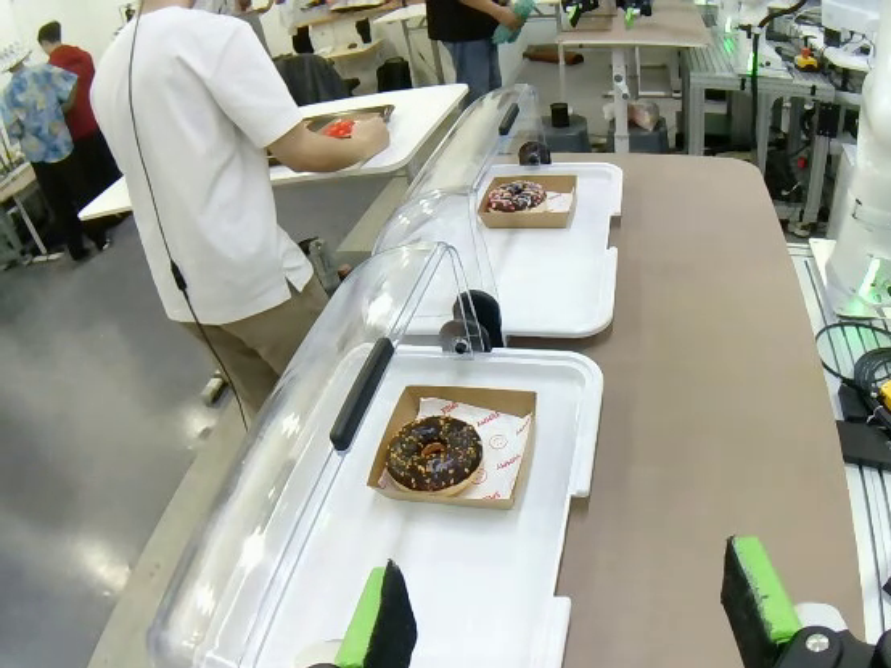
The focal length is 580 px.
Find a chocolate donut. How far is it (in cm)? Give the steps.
Position in the image: (435, 457)
Endpoints: (388, 456), (481, 456)
Size in the image = 481 - 388 = 93 px
Actual size ~ 8.9 cm
Distance = focal length * actual size / size in the image = 580 * 8.9 / 93 = 55.5 cm
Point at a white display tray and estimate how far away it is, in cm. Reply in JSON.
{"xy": [480, 567], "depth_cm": 48.0}
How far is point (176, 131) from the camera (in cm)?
73.9
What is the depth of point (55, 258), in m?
3.26
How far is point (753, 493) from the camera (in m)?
0.51
